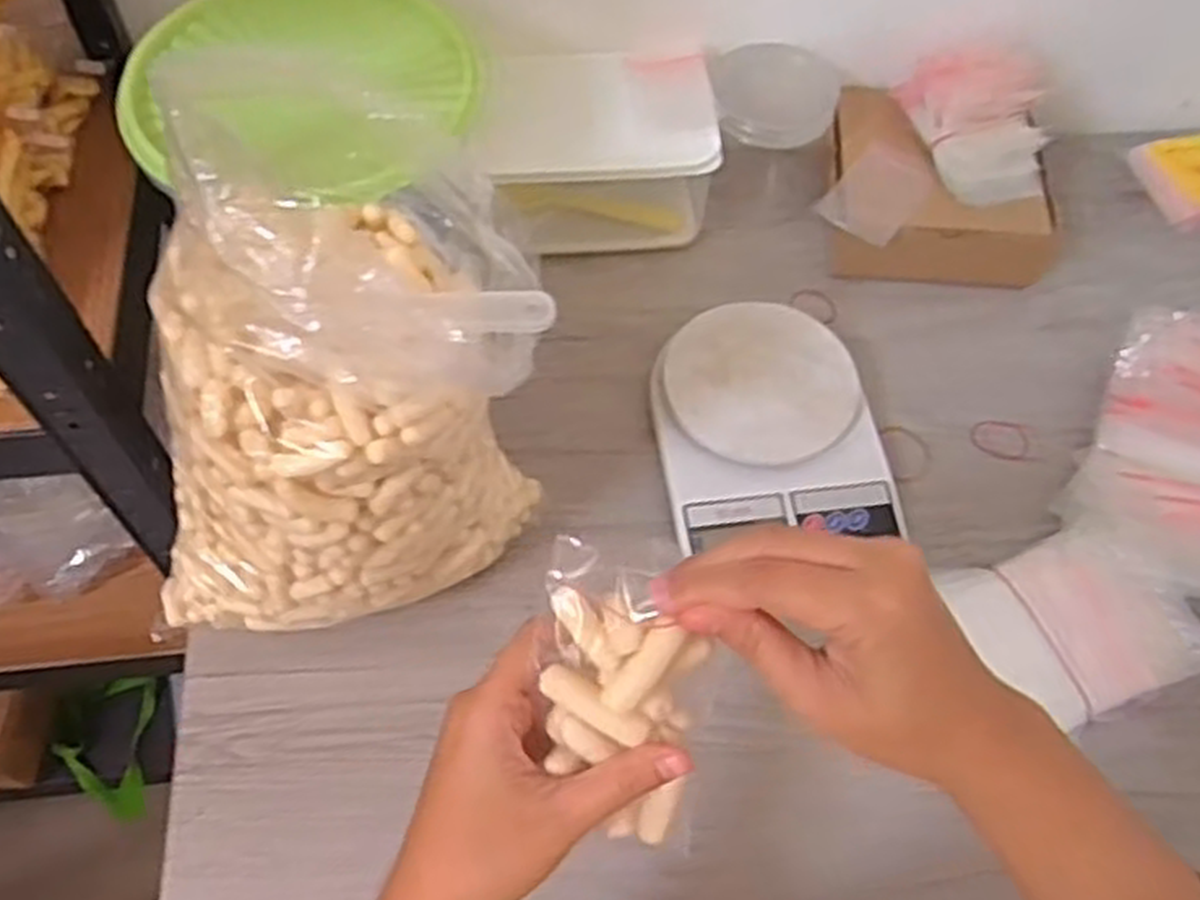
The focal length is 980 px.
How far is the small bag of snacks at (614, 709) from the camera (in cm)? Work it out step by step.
Opposite edges: (656, 549), (610, 838)
Physical size ≈ 10.2 cm
Size in the image = √((656 - 610)² + (838 - 549)²) = 293 px
Distance from the camera = focal length · physical size / size in the image = 980 · 10.2 / 293 = 34.1 cm
